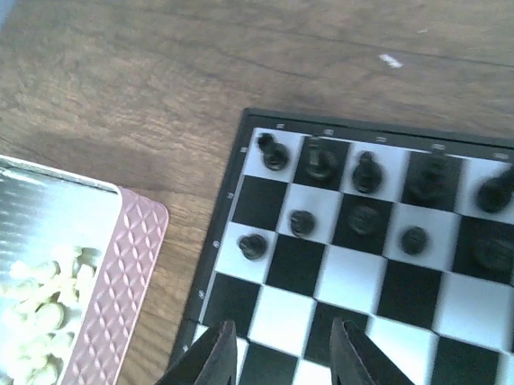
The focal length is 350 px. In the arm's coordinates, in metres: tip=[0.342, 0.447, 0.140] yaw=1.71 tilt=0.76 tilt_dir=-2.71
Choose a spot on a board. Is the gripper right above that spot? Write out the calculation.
Board: pixel (475, 333)
Spot straight below the gripper: (331, 330)
Offset right in the image ~ 0.071 m
Offset up in the image ~ -0.001 m
Image right, in the arm's axes = (cos(yaw), sin(yaw)) = (cos(1.71), sin(1.71)) = (-0.139, 0.990)
Image up, in the arm's axes = (-sin(yaw), cos(yaw)) = (-0.990, -0.139)
Move = offset right * image right + offset up * image up = 0.071 * (-0.139, 0.990) + (-0.001) * (-0.990, -0.139) = (-0.009, 0.070) m
New position = tip + move = (0.342, 0.447) + (-0.009, 0.070) = (0.333, 0.517) m
Distance to move = sqrt((-0.009)**2 + 0.070**2) = 0.071 m
Lined up (within 0.02 m)? 0.071 >= 0.02, so no
